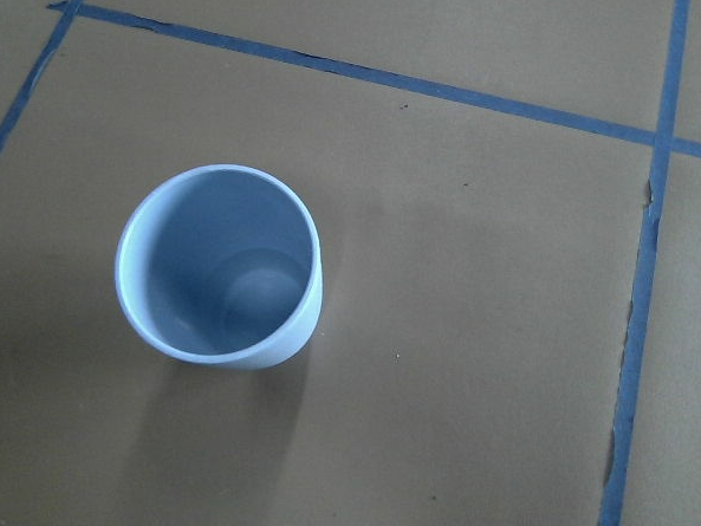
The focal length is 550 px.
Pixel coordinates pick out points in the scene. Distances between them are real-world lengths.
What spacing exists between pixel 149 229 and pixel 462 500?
201 mm

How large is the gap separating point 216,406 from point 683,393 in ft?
0.82

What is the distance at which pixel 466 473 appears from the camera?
28.2cm

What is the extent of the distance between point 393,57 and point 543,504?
278 mm

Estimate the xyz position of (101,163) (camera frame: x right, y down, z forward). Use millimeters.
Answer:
(-156, -62, 342)

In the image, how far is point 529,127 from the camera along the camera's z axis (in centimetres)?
33.9

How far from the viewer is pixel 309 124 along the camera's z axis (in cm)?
34.5

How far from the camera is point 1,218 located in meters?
0.33

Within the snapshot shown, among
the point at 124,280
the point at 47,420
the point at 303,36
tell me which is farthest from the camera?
the point at 303,36

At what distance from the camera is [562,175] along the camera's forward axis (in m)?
0.33

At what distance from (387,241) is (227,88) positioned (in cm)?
14.7

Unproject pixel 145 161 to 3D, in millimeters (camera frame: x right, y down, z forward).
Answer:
(-127, -63, 341)

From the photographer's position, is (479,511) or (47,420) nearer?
(479,511)

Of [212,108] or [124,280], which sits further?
[212,108]

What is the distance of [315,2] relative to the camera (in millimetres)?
373

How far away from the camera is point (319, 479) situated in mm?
283

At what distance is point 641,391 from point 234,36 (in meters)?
0.33

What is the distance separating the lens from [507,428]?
287 millimetres

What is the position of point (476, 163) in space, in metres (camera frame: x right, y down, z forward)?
(0.077, -0.061, 0.333)

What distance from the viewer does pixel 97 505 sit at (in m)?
0.28

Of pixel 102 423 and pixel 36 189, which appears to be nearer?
pixel 102 423

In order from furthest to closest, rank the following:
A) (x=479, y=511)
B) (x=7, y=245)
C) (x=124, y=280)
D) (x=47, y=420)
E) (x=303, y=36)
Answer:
(x=303, y=36) → (x=7, y=245) → (x=47, y=420) → (x=479, y=511) → (x=124, y=280)

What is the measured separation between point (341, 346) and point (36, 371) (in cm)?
17.0
